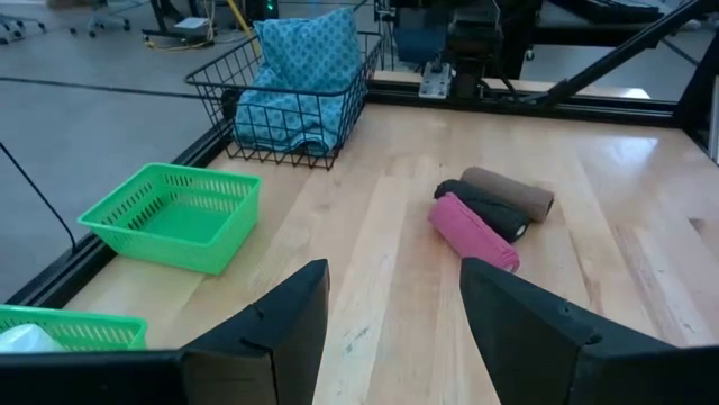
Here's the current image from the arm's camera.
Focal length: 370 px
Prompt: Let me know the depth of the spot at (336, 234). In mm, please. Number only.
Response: 412

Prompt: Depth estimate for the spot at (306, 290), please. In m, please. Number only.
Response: 0.081

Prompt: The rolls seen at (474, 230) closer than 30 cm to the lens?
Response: nope

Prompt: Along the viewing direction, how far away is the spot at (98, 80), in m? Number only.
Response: 3.157

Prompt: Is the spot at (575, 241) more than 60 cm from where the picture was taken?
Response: nope

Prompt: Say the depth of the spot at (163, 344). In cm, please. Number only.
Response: 30.8

